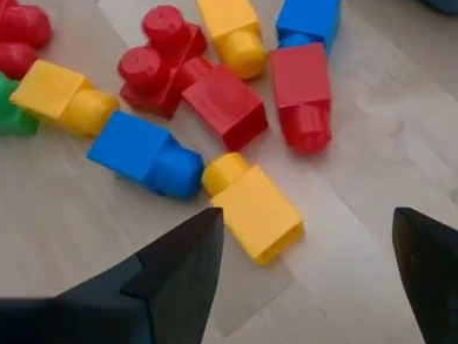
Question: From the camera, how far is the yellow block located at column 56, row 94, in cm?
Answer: 22.6 cm.

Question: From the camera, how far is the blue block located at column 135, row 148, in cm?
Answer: 20.6 cm.

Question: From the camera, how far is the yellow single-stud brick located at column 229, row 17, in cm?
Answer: 23.3 cm.

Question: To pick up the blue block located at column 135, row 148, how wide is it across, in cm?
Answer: 3.1 cm.

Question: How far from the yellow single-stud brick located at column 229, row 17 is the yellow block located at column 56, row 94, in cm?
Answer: 11.4 cm.

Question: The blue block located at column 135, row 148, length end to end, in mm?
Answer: 62 mm.

